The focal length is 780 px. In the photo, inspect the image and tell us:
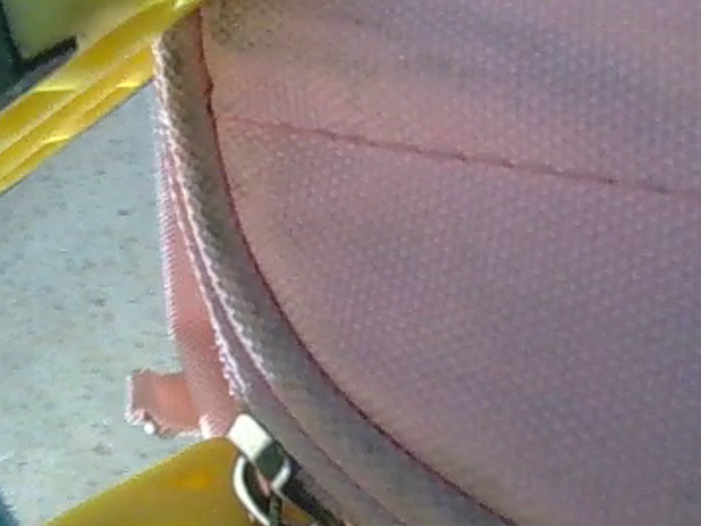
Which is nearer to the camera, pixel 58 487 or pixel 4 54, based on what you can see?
pixel 4 54

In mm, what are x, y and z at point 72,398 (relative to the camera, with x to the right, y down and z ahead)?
(-102, 50, 279)

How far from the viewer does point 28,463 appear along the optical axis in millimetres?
304

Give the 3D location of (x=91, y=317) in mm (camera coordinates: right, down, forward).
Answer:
(-91, 19, 266)

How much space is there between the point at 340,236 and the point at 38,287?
0.813 feet

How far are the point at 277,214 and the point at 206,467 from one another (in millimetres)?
32

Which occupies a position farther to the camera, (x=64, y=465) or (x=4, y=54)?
(x=64, y=465)

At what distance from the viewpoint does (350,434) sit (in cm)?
6.7

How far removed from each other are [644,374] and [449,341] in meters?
0.024

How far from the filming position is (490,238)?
62 millimetres

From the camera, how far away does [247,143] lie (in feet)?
0.232

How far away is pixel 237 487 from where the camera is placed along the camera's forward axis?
78 mm

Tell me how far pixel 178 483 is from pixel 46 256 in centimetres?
22.2

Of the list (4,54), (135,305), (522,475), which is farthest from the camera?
(135,305)

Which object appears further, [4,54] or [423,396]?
[423,396]

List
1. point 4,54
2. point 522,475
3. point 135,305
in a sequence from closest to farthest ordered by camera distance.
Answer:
point 4,54 < point 522,475 < point 135,305

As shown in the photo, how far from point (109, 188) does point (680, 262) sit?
8.21 inches

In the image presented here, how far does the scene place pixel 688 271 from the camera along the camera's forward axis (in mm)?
76

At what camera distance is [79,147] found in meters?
0.257

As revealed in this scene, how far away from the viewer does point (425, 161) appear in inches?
2.52

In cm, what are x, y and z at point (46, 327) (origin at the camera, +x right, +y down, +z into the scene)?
(-11.5, 2.4, 28.4)

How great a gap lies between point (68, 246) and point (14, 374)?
70 millimetres

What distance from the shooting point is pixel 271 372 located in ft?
0.218
